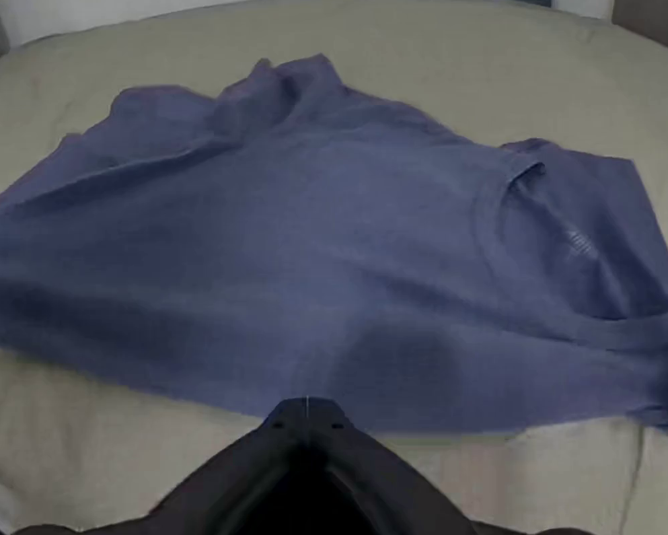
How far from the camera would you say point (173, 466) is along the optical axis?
177 mm

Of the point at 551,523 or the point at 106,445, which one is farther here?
the point at 106,445

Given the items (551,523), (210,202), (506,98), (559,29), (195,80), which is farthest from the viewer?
(559,29)

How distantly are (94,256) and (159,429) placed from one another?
12.3 cm

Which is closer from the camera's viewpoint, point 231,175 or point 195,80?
point 231,175

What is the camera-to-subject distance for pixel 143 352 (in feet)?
0.650

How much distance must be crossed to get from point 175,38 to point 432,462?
832 millimetres

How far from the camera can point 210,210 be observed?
0.251 metres

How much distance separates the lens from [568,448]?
0.572 feet

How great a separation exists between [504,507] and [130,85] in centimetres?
65.0

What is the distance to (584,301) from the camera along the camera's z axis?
0.702 feet

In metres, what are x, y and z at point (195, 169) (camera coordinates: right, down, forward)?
(-0.108, -0.076, 0.277)

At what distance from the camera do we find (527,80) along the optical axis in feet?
1.431

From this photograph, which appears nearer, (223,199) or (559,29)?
(223,199)

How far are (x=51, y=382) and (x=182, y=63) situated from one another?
52.5 cm

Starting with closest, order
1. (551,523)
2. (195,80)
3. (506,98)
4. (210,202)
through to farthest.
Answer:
(551,523) → (210,202) → (506,98) → (195,80)

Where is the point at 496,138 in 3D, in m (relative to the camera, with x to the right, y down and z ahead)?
(0.163, -0.126, 0.346)

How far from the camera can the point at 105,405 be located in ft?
0.641

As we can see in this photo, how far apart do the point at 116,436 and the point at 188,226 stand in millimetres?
142

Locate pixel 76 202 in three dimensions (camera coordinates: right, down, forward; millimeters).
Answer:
(-201, -48, 251)

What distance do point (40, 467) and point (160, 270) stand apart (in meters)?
0.150

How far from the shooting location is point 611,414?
178mm

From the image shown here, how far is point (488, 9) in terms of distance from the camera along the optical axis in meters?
0.716
